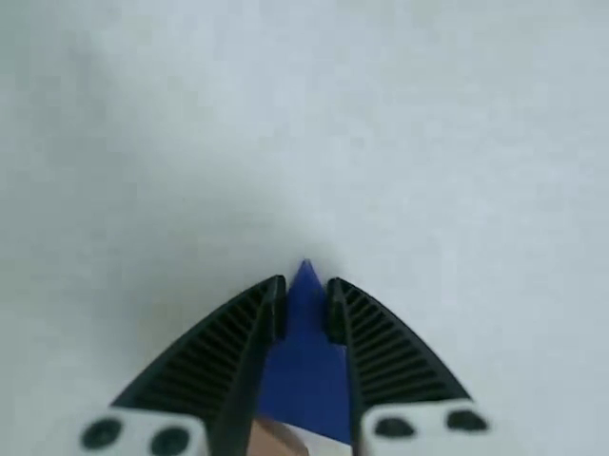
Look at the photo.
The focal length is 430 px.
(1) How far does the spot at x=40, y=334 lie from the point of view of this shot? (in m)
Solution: Roughly 0.128 m.
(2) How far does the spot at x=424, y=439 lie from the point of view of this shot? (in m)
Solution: Roughly 0.072 m.
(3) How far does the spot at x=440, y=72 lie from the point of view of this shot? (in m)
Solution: Roughly 0.102 m.
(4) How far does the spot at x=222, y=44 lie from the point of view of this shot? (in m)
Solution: Roughly 0.100 m.
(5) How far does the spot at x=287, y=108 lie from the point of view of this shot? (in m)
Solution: Roughly 0.105 m.
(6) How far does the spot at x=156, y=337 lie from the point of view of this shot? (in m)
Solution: Roughly 0.128 m.
